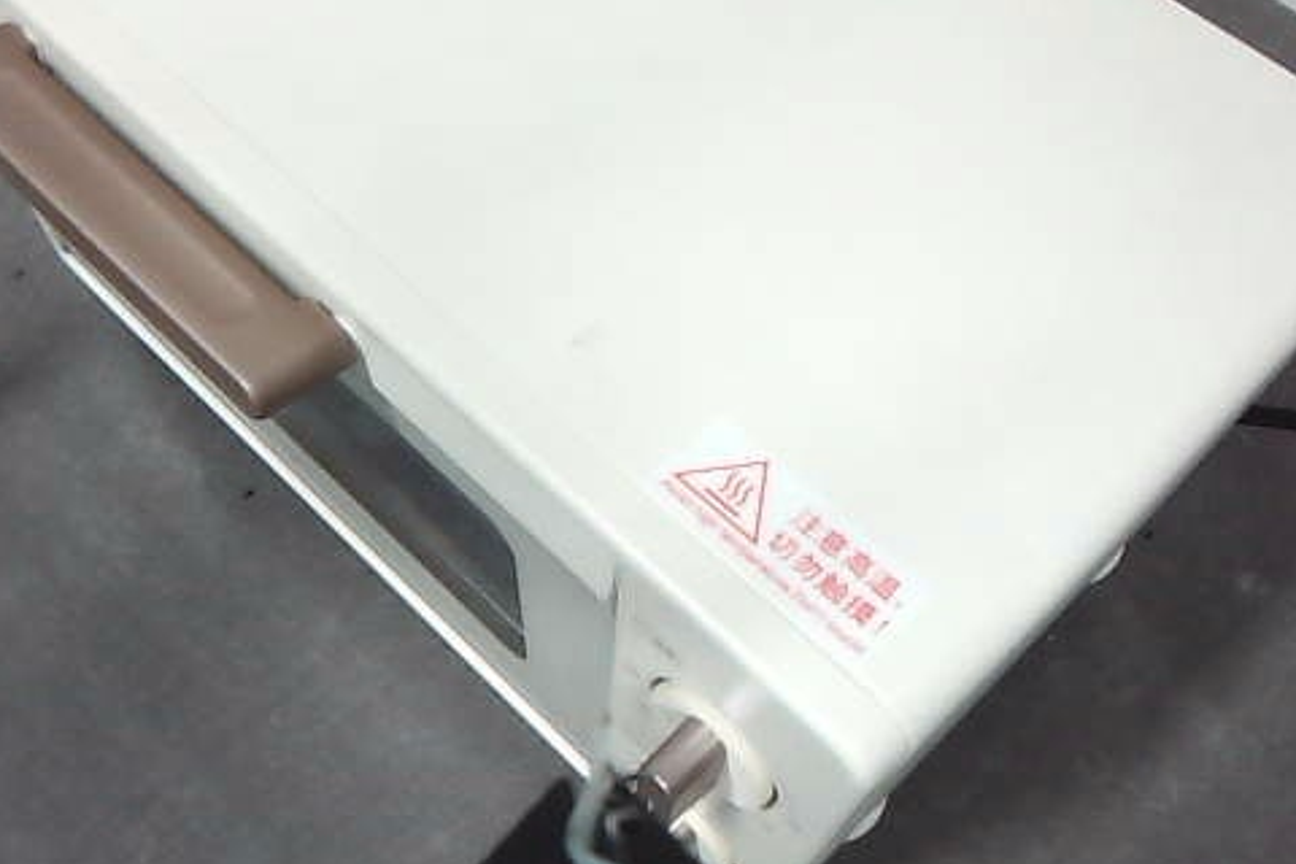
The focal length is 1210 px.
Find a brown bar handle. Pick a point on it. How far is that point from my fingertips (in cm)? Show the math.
Where the fingertips would meet: at (592, 808), depth ≈ 13.4 cm
Brown bar handle: at (252, 336), depth ≈ 25.6 cm
Ahead = object depth − fingertip depth = 25.6 − 13.4 = 12.2 cm
Right of the fingertips ≈ -7.2 cm
Down from the fingertips ≈ -7.6 cm
Distance = √(ahead² + right² + down²) = √(12.2² + (-7.2)² + (-7.6)²) = 16.1 cm
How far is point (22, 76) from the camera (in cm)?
28.0
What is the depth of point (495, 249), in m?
0.25
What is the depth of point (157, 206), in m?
0.27
